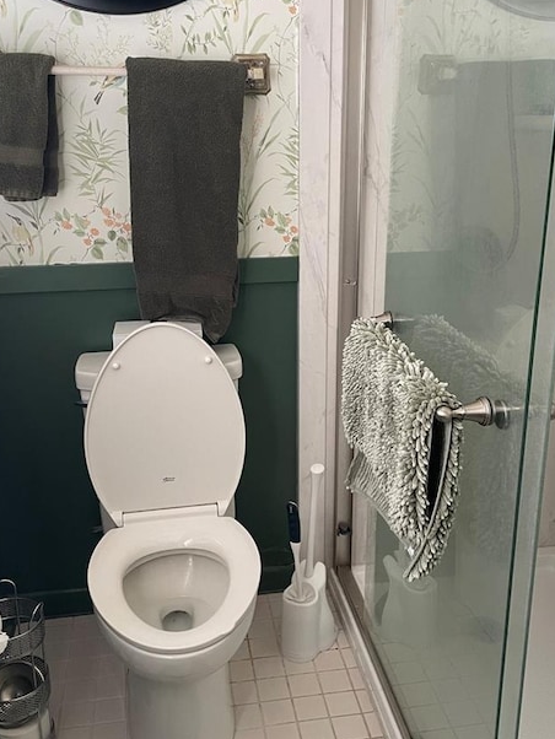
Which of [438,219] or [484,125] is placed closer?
[484,125]

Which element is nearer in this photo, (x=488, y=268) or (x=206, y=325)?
(x=488, y=268)

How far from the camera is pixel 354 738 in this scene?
186 centimetres

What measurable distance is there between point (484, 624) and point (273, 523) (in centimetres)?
104

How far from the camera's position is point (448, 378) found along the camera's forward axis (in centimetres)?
138

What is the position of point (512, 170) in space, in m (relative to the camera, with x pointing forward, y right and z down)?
(1.10, 0.33, -0.28)

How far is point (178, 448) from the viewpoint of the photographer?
1919mm

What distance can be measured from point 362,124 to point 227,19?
0.40 metres

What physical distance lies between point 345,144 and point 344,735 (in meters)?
1.40

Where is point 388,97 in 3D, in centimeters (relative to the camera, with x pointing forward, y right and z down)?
(167, 24, -58)

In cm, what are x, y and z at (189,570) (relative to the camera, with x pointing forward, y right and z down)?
(192, -21, 48)

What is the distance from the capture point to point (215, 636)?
5.18 feet

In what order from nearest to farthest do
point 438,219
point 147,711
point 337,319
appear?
point 438,219 < point 147,711 < point 337,319

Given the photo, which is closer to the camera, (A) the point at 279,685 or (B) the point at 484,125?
(B) the point at 484,125

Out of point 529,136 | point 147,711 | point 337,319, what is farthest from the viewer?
point 337,319

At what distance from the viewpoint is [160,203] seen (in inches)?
73.1

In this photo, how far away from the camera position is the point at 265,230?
201 cm

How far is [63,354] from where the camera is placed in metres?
2.02

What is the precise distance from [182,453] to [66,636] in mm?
675

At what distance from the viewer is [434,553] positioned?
135 centimetres

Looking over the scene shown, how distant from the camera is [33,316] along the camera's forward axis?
197 centimetres

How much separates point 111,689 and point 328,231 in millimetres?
1268

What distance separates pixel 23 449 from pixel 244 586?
74 cm
